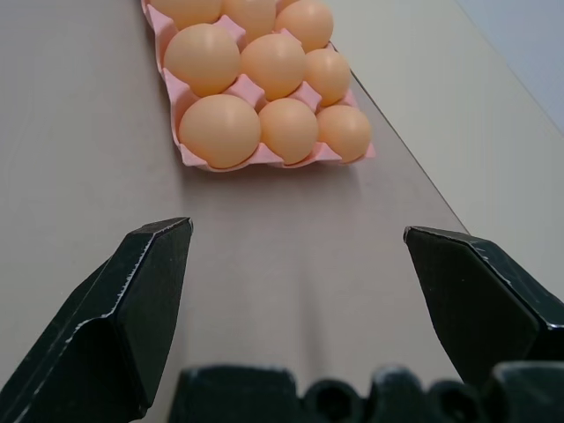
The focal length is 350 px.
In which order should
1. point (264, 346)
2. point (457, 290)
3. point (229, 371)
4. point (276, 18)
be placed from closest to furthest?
point (229, 371) → point (457, 290) → point (264, 346) → point (276, 18)

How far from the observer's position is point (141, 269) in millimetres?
65

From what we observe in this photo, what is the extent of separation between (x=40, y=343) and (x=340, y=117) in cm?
19.2

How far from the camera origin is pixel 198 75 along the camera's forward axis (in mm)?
174

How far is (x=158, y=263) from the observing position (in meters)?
0.073

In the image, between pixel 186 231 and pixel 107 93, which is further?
pixel 107 93

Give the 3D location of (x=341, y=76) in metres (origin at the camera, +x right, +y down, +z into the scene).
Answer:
(0.042, -0.087, 0.225)

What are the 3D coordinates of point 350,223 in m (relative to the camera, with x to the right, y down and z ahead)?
(0.048, 0.008, 0.228)

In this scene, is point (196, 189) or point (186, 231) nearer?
point (186, 231)

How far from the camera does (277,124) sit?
18.5 centimetres

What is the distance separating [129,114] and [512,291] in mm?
198

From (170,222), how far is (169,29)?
13.6cm

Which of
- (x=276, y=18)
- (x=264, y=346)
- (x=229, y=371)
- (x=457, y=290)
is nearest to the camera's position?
(x=229, y=371)

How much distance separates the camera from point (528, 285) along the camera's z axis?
0.206ft

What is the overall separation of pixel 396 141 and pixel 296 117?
14.2 cm

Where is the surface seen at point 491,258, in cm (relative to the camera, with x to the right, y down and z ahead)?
(4.3, 1.0, 6.9)

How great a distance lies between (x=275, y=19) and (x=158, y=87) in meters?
0.092

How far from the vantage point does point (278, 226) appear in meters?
0.204

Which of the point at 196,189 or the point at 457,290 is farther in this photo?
the point at 196,189

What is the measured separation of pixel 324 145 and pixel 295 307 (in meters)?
0.095

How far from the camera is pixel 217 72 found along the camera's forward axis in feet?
0.579

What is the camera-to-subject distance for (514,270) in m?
0.066

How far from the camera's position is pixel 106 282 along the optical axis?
0.062 meters
